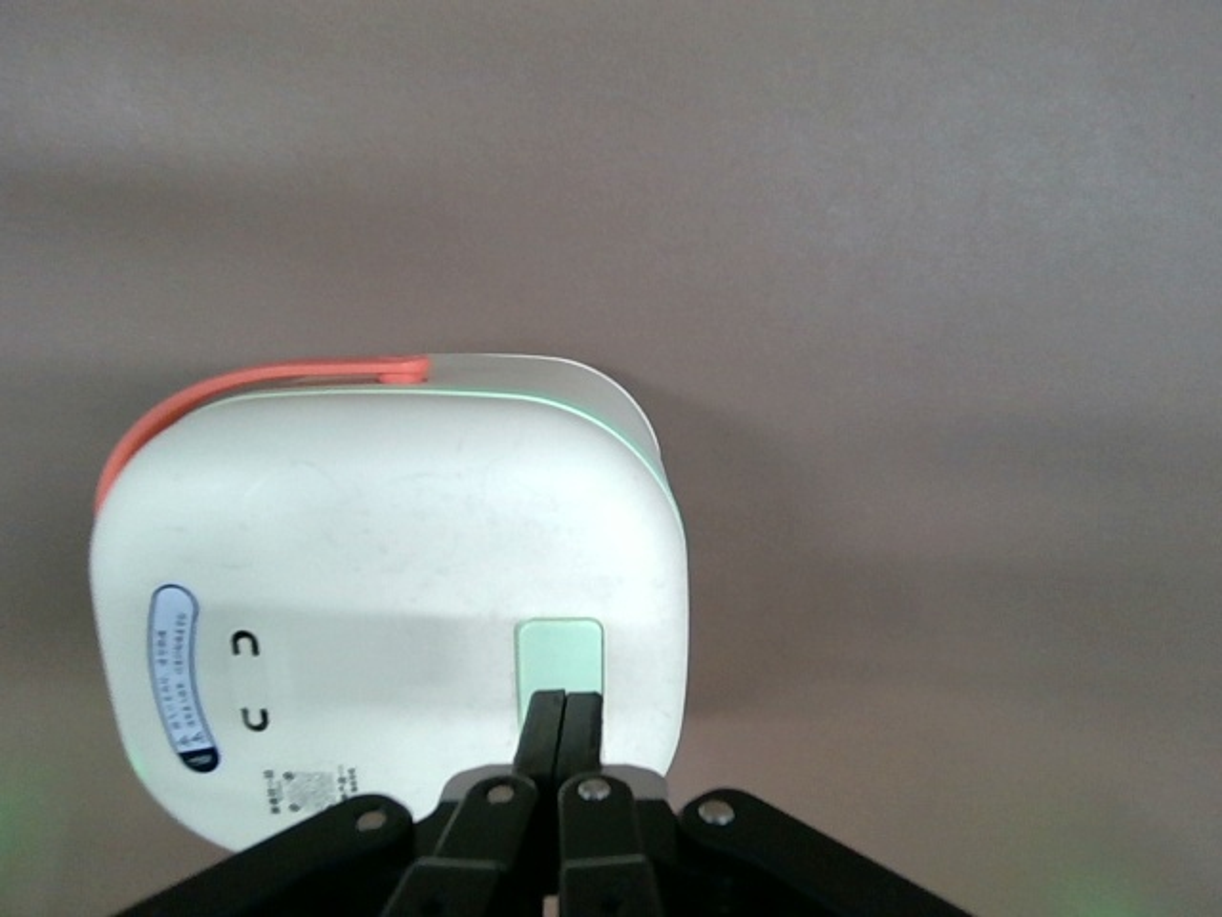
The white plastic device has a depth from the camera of 21cm.
